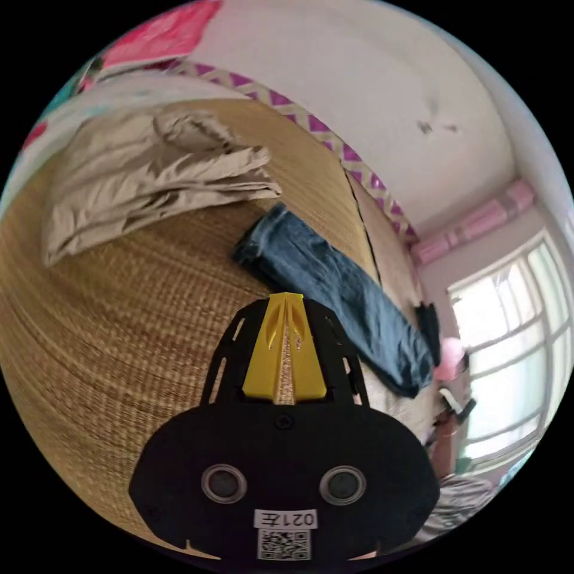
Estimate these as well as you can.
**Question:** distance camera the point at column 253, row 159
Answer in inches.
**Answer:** 9.8 in

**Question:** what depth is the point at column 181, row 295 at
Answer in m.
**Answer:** 0.154 m

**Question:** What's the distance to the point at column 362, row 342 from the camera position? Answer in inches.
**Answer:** 12.1 in

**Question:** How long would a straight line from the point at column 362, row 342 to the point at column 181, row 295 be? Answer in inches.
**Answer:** 12.3 in

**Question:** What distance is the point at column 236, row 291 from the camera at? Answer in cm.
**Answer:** 19.7 cm

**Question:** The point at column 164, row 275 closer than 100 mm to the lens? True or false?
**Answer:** False

